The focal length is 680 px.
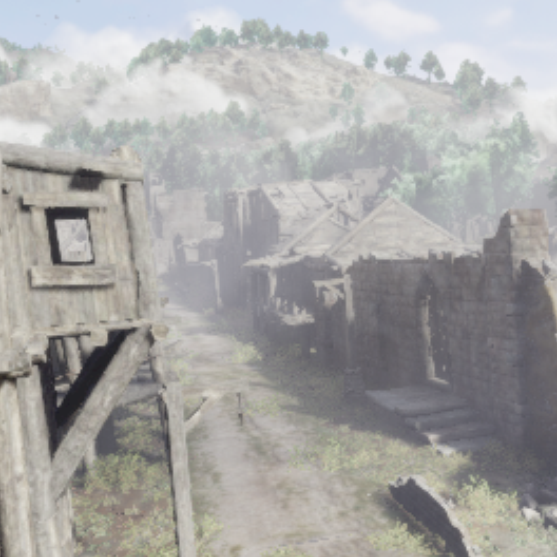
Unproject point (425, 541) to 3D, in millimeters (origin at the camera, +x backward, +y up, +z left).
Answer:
(-14727, -5546, -3071)

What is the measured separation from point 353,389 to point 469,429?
5.75 m

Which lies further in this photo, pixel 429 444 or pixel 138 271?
pixel 429 444

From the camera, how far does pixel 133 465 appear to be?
1944 centimetres

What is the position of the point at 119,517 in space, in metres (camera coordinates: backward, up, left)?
(-17.40, -6.09, 4.11)

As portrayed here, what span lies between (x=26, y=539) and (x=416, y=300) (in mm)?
18542

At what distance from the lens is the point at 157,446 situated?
22584mm

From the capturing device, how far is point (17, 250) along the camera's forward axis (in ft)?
35.2

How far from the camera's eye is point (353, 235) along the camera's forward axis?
128 feet

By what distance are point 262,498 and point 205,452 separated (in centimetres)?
405

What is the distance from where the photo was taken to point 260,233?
61.4 metres

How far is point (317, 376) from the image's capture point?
30.7 meters

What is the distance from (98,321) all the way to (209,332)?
121 feet

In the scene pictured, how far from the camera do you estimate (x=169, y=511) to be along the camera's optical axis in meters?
17.6

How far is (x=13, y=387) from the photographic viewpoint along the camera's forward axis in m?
8.81

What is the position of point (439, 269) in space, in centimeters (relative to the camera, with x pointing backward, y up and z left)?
(-2335, 35, -547)

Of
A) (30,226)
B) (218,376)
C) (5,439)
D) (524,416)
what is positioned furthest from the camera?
(218,376)

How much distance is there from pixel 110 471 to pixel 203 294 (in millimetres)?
53391

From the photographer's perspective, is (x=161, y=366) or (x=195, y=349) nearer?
(x=161, y=366)

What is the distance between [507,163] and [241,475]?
39.3m

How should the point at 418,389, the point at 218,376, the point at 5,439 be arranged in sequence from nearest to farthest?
the point at 5,439 < the point at 418,389 < the point at 218,376

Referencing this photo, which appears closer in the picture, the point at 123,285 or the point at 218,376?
the point at 123,285

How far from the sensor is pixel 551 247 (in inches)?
1477
